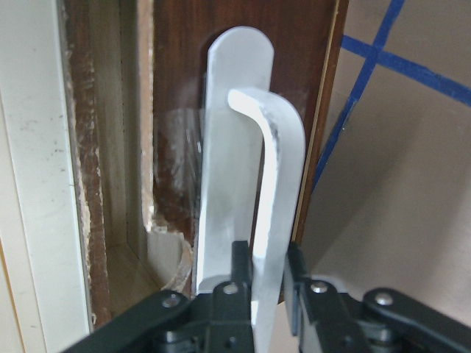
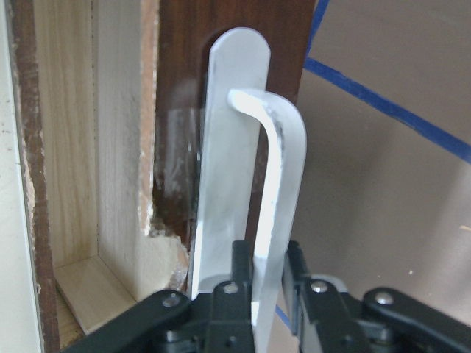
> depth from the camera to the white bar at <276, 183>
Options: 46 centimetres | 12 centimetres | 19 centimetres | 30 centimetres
12 centimetres
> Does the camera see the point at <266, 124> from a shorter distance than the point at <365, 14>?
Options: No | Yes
Yes
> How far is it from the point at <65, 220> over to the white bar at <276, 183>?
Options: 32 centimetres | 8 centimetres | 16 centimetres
32 centimetres
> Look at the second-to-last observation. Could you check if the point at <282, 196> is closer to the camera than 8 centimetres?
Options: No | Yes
No
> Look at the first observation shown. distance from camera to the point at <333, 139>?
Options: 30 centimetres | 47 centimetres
30 centimetres
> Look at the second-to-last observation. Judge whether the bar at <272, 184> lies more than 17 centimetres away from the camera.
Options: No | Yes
No
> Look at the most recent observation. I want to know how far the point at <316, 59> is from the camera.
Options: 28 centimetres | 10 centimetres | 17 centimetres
28 centimetres
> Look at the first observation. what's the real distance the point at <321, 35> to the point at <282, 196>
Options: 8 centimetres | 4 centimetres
8 centimetres
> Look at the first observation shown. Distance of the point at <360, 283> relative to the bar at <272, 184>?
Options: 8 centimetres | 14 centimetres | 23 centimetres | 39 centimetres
23 centimetres
